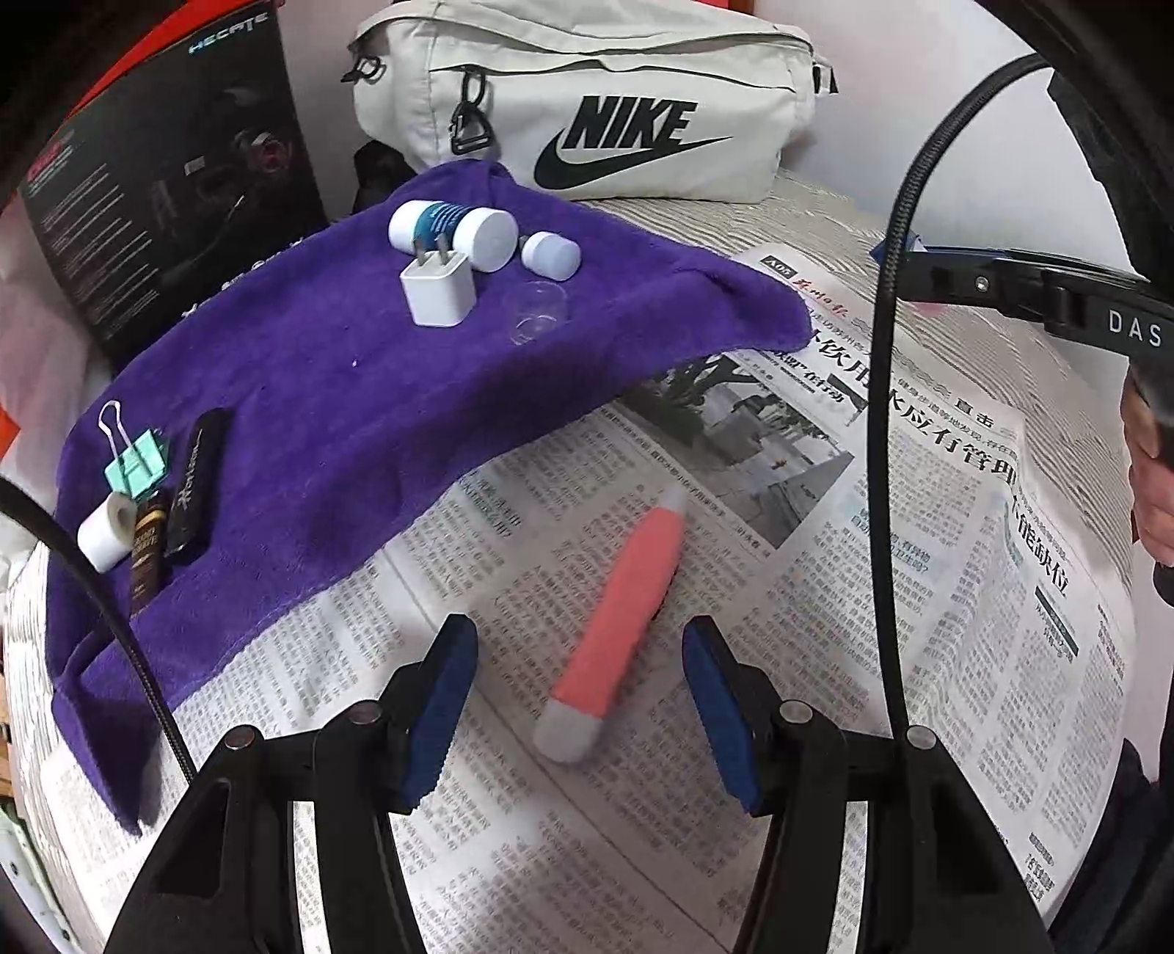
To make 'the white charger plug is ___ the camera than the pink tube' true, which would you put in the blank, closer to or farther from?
farther from
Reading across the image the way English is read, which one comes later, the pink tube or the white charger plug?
the pink tube
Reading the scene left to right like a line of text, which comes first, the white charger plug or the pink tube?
the white charger plug
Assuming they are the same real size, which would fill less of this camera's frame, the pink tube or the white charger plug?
the white charger plug
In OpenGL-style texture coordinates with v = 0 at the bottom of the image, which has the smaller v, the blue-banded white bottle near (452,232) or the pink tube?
the pink tube
